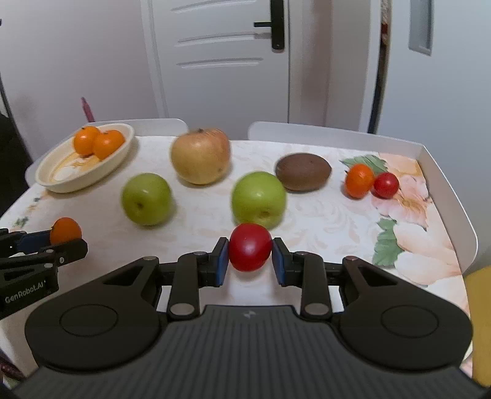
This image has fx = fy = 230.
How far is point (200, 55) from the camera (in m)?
1.084
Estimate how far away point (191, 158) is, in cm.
24.4
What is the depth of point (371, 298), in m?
0.057
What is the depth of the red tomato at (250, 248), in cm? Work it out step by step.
Physical size ≈ 3.0 cm
Endpoints: (250, 223), (250, 271)
Size in the image = 271 - 223 = 48 px
Distance from the camera = focal length * physical size / size in the image = 230 * 3.0 / 48 = 14.4 cm
